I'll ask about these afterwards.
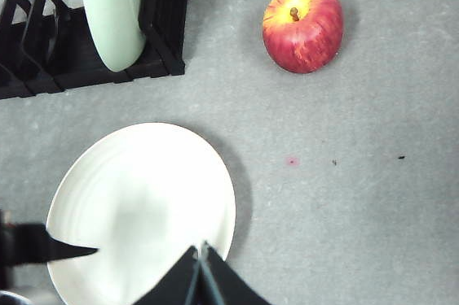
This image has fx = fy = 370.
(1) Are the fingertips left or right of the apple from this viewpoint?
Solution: left
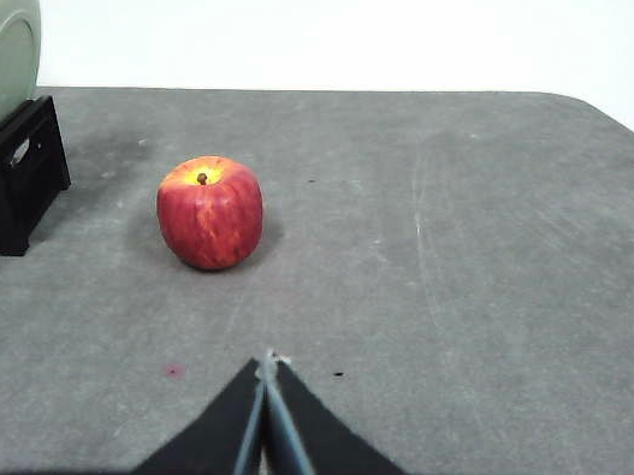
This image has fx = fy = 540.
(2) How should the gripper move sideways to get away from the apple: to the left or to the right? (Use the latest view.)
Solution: right
